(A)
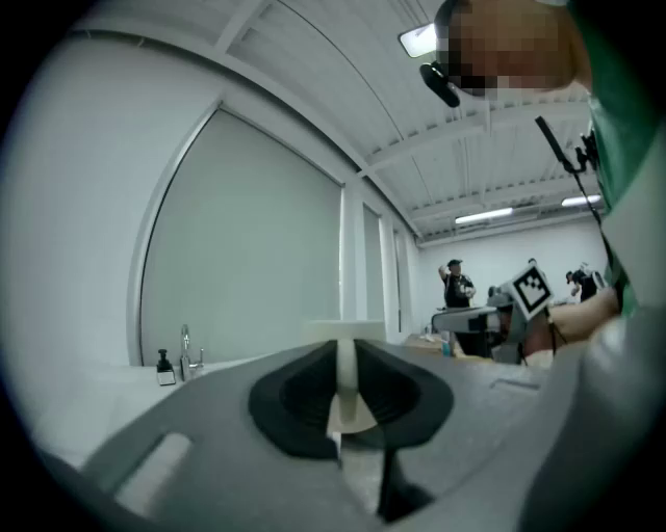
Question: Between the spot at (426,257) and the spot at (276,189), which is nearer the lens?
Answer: the spot at (276,189)

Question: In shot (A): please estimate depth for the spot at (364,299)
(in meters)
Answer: roughly 1.90 m

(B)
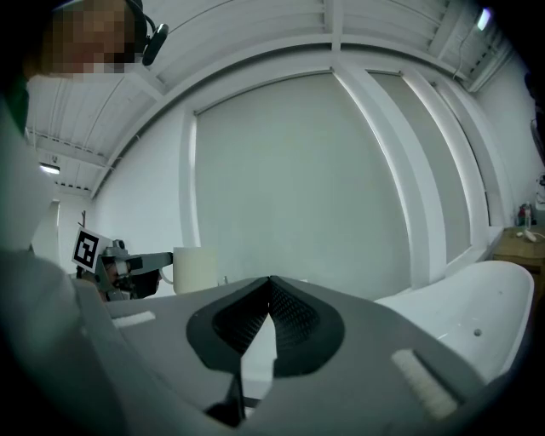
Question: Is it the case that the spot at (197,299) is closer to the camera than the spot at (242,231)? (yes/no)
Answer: yes

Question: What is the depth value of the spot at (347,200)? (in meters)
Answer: roughly 0.86 m

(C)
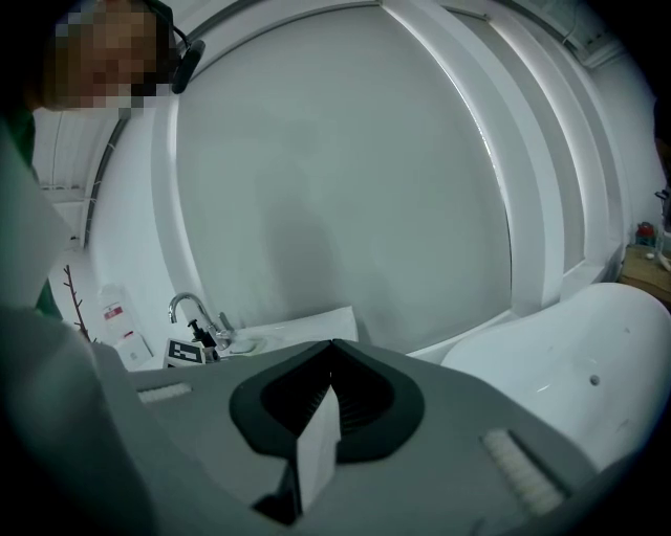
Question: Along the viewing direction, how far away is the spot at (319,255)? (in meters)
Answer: roughly 0.64 m

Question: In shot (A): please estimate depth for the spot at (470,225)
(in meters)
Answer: roughly 3.70 m

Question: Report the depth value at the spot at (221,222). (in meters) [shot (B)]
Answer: roughly 1.03 m

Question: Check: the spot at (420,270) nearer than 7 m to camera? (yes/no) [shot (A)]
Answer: yes

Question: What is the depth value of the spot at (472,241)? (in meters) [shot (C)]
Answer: roughly 0.55 m

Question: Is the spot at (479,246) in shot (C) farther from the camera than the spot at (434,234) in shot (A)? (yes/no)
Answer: no

